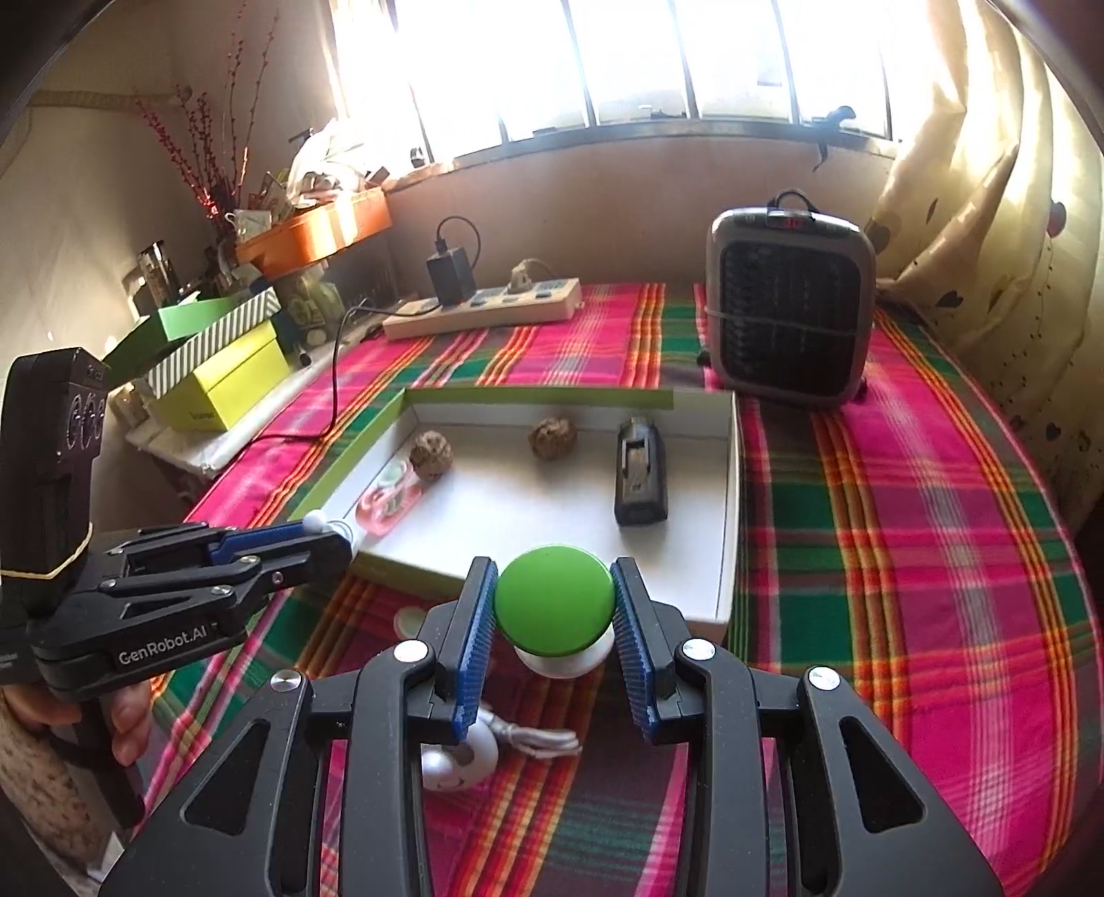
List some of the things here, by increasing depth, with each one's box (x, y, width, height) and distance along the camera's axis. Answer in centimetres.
black plastic device: [614, 418, 54, 108]; 20.5 cm
black space heater: [707, 190, 168, 218]; 21.3 cm
pink transparent plastic object: [355, 461, 69, 76]; 24.8 cm
shallow white box: [293, 386, 447, 256]; 24.9 cm
yellow box: [153, 321, 136, 110]; 42.1 cm
white power strip: [383, 279, 199, 61]; 43.4 cm
black power adapter: [426, 215, 56, 92]; 46.3 cm
orange box: [237, 188, 155, 94]; 47.2 cm

